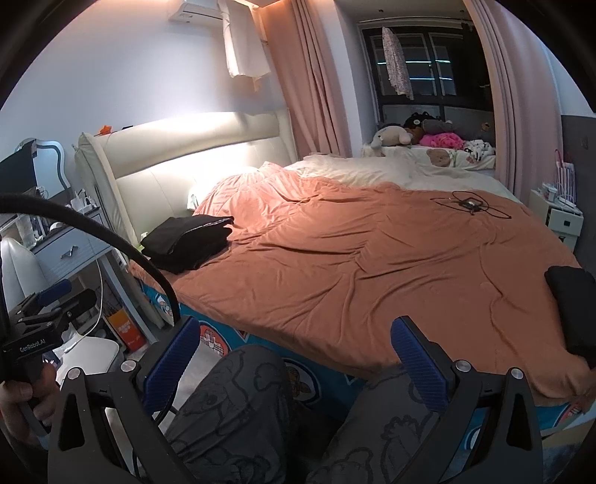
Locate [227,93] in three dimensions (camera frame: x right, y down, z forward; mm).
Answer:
(-479, -1113, 1360)

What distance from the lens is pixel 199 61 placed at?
1114mm

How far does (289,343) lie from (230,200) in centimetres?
85.2

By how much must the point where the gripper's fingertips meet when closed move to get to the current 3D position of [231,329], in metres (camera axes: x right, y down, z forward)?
(-0.140, 0.135, 0.356)

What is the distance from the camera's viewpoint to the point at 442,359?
2.98 inches

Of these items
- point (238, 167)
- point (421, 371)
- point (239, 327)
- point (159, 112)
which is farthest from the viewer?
point (238, 167)

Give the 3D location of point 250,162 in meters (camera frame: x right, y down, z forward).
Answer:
(-0.306, -0.602, 1.534)

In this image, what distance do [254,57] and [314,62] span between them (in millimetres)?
493

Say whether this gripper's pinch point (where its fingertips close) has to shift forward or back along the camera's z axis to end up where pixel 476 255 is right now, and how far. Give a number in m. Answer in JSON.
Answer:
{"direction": "forward", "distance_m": 0.361}

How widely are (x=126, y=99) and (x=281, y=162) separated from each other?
1.274m

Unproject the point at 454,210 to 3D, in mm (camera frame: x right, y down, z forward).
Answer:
(578, -144, 711)

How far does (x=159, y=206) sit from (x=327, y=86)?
4.825 feet

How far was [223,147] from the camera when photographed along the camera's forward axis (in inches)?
52.60

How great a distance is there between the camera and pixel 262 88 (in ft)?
5.177

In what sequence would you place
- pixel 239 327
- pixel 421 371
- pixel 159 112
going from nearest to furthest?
1. pixel 421 371
2. pixel 239 327
3. pixel 159 112

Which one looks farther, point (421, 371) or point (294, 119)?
point (294, 119)

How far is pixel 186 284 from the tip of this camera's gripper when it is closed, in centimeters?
51.8

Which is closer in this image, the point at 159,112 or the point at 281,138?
the point at 159,112

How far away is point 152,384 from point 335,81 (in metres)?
2.072

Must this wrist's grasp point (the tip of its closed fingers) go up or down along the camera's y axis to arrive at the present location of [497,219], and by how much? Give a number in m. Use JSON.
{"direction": "up", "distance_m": 0.145}

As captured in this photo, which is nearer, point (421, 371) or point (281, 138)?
point (421, 371)

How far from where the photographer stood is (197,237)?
0.620 m

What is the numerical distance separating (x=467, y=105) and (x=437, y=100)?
35.6 cm

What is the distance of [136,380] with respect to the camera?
0.216ft

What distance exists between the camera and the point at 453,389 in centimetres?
6.2

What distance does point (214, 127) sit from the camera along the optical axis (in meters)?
1.278

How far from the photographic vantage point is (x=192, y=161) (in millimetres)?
1160
